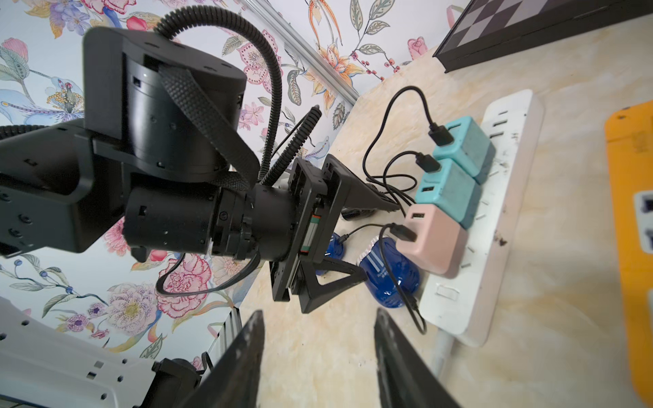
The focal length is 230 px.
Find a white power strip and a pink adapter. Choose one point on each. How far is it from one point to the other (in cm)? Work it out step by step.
White power strip: pixel (459, 301), depth ≈ 16.9 cm
Pink adapter: pixel (436, 251), depth ≈ 17.0 cm
Offset in the image plane ≈ 3.8 cm
Depth offset = 17.0 - 16.9 = 0.1 cm
Straight-line distance = √(offset in the image plane² + depth offset²) = √(3.8² + 0.1²) = 3.8 cm
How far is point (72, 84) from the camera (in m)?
0.519
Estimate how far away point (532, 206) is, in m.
0.187
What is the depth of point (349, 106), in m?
0.828
